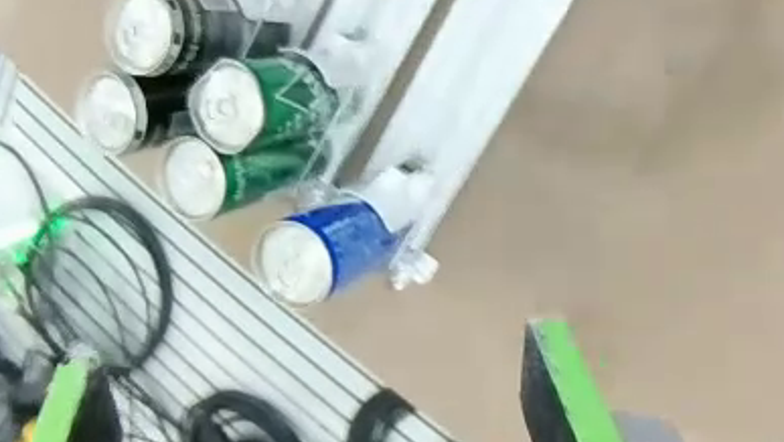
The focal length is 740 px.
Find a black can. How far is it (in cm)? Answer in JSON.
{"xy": [126, 114], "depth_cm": 43.6}
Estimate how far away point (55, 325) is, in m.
0.919
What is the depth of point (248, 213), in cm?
59.0
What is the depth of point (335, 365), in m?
0.746
